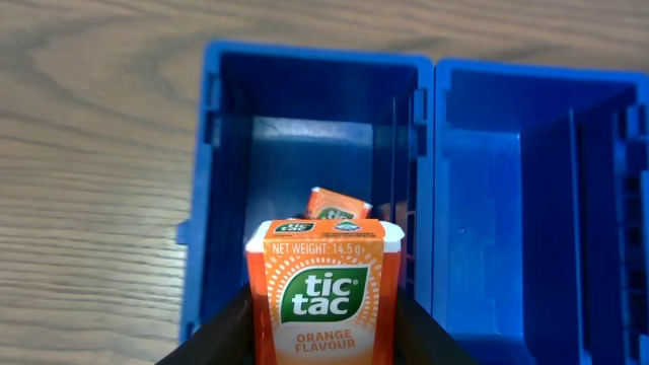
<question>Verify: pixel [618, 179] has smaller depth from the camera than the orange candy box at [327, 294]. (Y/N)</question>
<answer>N</answer>
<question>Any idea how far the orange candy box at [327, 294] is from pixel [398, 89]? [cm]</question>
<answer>about 12.2 cm</answer>
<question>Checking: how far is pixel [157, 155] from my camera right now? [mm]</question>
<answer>about 214 mm</answer>
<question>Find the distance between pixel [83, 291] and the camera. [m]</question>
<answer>about 0.201 m</answer>
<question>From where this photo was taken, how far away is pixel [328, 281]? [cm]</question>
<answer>about 7.2 cm</answer>
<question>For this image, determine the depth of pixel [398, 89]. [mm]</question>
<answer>about 164 mm</answer>
